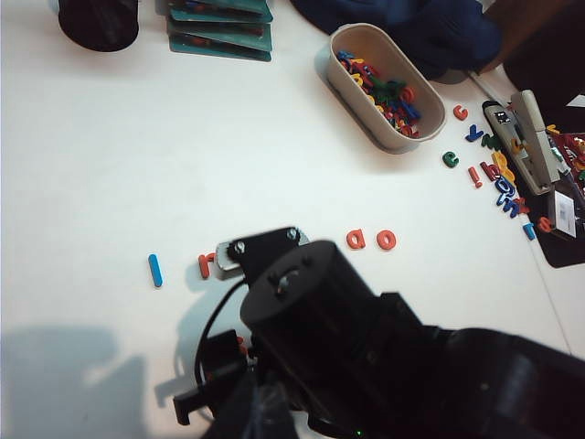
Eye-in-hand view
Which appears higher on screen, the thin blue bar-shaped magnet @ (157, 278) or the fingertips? the thin blue bar-shaped magnet @ (157, 278)
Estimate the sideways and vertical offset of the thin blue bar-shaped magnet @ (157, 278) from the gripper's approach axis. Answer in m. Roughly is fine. left by 0.13, down by 0.16
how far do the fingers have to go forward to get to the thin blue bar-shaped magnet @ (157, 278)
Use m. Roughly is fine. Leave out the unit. 0.25
